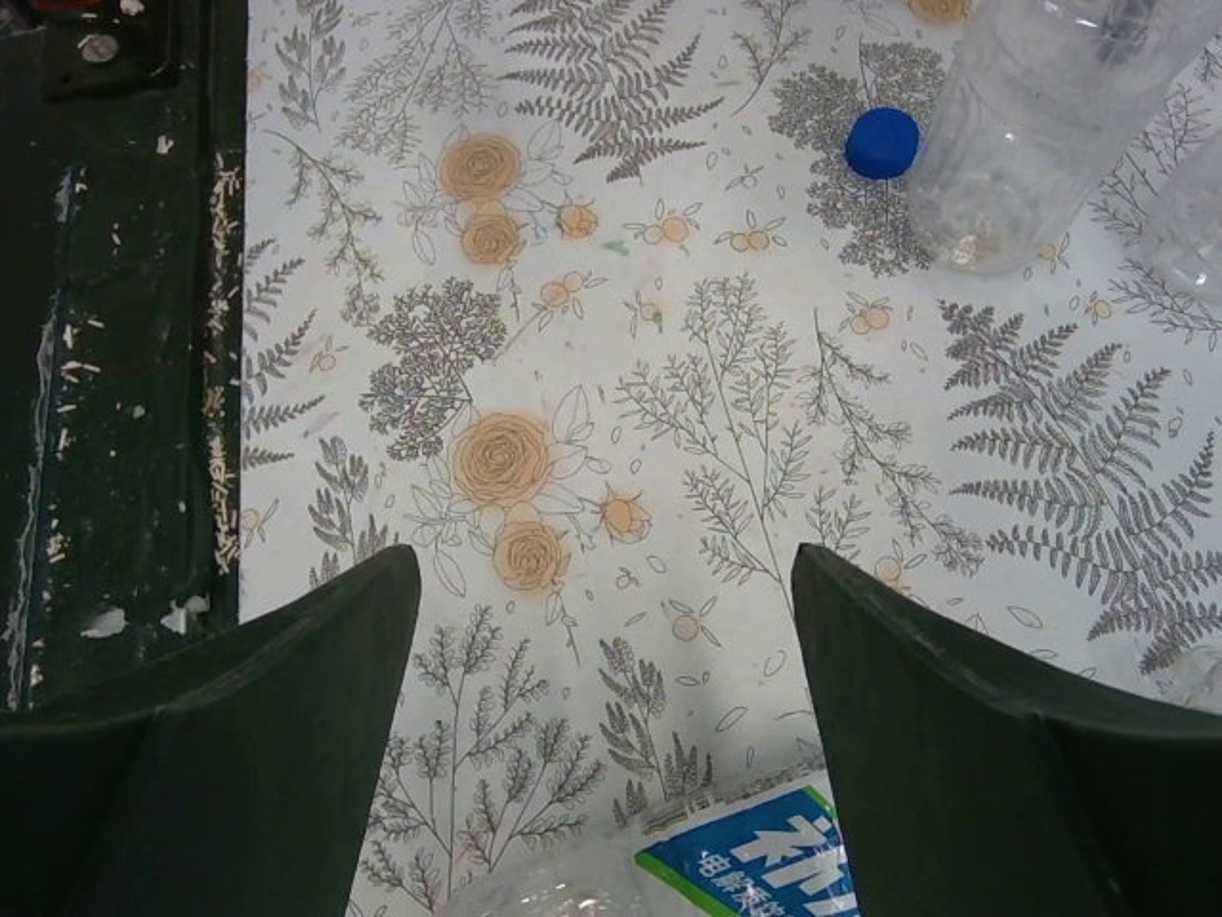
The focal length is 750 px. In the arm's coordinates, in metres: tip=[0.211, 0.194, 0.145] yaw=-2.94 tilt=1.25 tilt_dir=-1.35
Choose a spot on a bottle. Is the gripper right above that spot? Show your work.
Bottle: pixel (1054, 81)
Going straight down, the gripper lands at: (628, 653)
Offset right in the image ≈ 0.134 m
Offset up in the image ≈ 0.156 m
Image right, in the arm's axes = (cos(yaw), sin(yaw)) = (cos(-2.94), sin(-2.94)) = (-0.980, -0.200)
Image up, in the arm's axes = (-sin(yaw), cos(yaw)) = (0.200, -0.980)
Move = offset right * image right + offset up * image up = 0.134 * (-0.980, -0.200) + 0.156 * (0.200, -0.980) = (-0.100, -0.180) m
Goal = tip + move = (0.211, 0.194) + (-0.100, -0.180) = (0.111, 0.014) m
Distance to move = sqrt((-0.100)^2 + (-0.180)^2) = 0.206 m
Lined up (within 0.02 m)? 0.206 >= 0.02, so no
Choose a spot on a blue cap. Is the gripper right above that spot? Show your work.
Blue cap: pixel (884, 138)
Going straight down, the gripper lands at: (628, 653)
Offset right in the image ≈ 0.113 m
Offset up in the image ≈ 0.216 m
Image right, in the arm's axes = (cos(yaw), sin(yaw)) = (cos(-2.94), sin(-2.94)) = (-0.980, -0.200)
Image up, in the arm's axes = (-sin(yaw), cos(yaw)) = (0.200, -0.980)
Move = offset right * image right + offset up * image up = 0.113 * (-0.980, -0.200) + 0.216 * (0.200, -0.980) = (-0.068, -0.234) m
Goal = tip + move = (0.211, 0.194) + (-0.068, -0.234) = (0.143, -0.040) m
Distance to move = sqrt((-0.068)^2 + (-0.234)^2) = 0.244 m
Lined up (within 0.02 m)? 0.244 >= 0.02, so no
